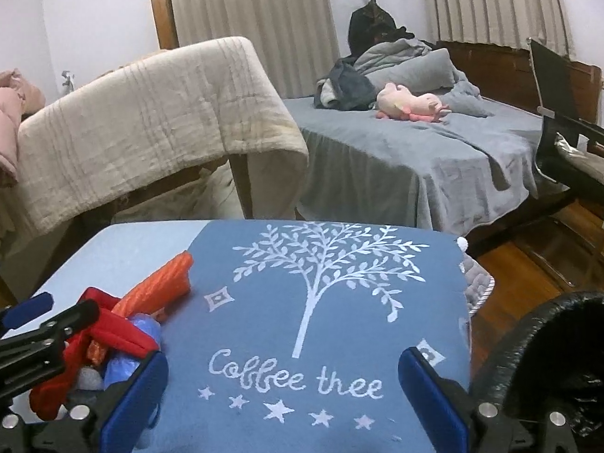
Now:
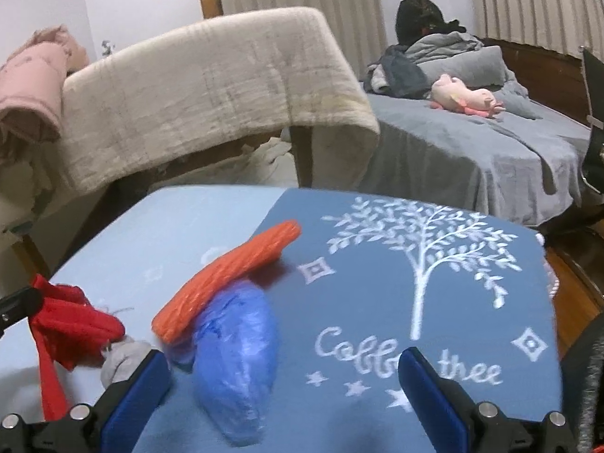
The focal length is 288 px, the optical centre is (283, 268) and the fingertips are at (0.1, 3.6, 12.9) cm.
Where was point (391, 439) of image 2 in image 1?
[263, 445]
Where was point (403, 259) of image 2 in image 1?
[301, 282]
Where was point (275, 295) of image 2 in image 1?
[179, 323]
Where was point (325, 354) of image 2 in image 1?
[216, 372]
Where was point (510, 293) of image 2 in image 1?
[406, 306]
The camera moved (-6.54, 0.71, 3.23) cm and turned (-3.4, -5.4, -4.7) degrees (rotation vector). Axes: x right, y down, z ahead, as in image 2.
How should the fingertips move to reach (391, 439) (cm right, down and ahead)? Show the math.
Same point in image 1: (263, 445)
Lens distortion: too large to triangulate
Estimated depth ≈ 13.1 cm
Right of the camera ≈ 6.0 cm
Down from the camera ≈ 9.5 cm
From the fingertips = (right, down, depth) - fingertips = (6.0, 9.5, 13.1) - (0.1, 3.6, 12.9) = (5.9, 5.9, 0.2) cm
Would the fingertips close on that exact spot? no
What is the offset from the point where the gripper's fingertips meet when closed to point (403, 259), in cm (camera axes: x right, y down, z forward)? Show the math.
Same point in image 1: (301, 282)
Lens distortion: too large to triangulate
Estimated depth ≈ 23.8 cm
Right of the camera ≈ 10.6 cm
Down from the camera ≈ -0.8 cm
From the fingertips = (right, down, depth) - fingertips = (10.6, -0.8, 23.8) - (0.1, 3.6, 12.9) = (10.5, -4.4, 10.9) cm
Would the fingertips close on that exact spot? no
